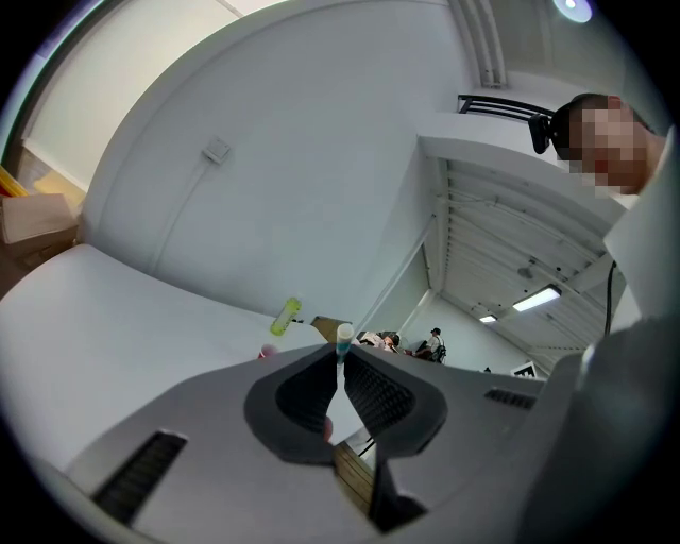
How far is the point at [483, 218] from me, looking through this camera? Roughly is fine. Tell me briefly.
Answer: 148cm.
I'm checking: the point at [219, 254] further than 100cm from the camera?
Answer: no
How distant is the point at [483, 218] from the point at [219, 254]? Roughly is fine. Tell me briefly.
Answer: Best guess: 245cm.
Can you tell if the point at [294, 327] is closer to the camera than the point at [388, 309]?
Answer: yes
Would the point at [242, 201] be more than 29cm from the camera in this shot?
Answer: yes
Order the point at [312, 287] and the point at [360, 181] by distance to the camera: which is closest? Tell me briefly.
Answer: The point at [360, 181] is closest.
